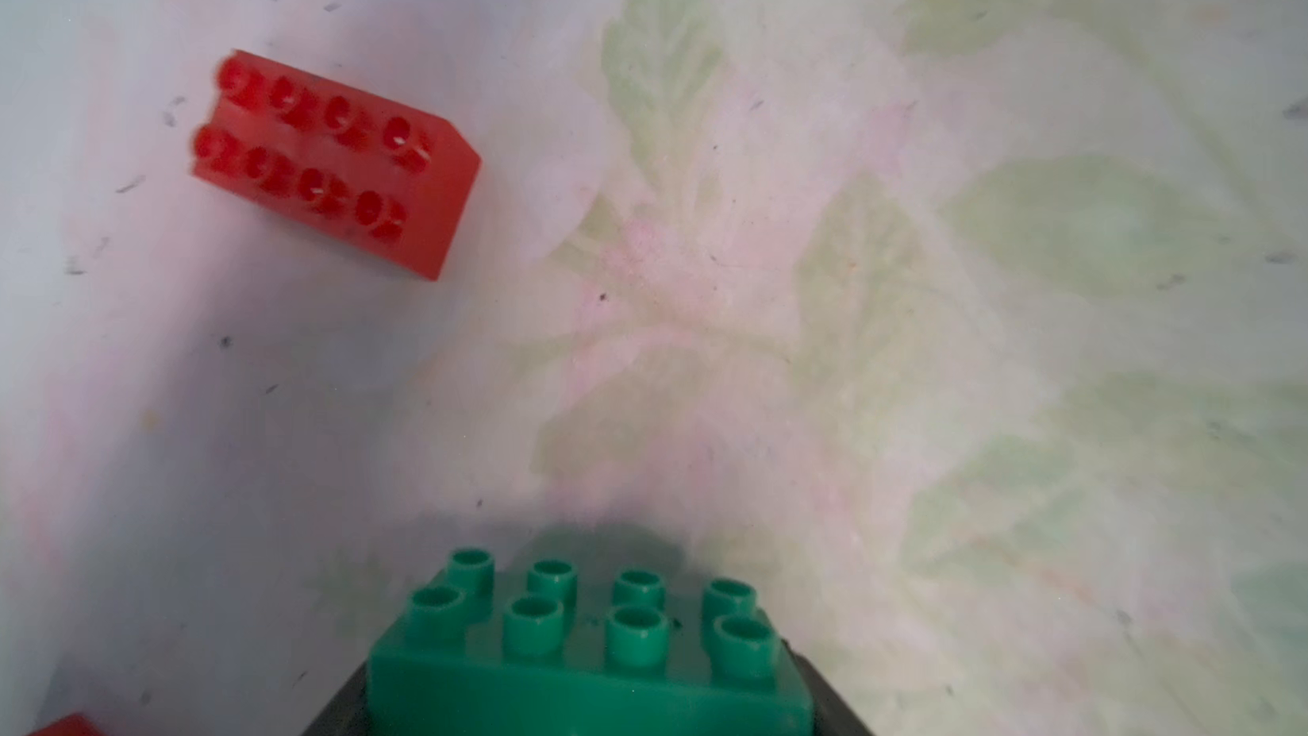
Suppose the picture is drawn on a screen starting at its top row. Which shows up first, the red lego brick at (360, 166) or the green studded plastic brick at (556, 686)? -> the red lego brick
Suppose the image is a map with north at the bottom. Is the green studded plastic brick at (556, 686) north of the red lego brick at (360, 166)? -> yes
